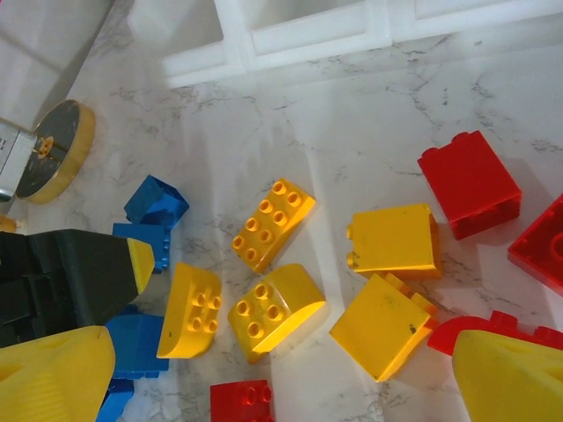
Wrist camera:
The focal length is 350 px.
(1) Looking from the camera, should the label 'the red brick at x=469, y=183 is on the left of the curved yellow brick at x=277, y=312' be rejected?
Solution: Yes
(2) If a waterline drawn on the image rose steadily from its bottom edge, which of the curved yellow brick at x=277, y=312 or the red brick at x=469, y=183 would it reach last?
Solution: The red brick
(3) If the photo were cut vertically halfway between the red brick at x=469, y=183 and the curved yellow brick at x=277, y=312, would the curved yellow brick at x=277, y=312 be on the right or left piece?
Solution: Left
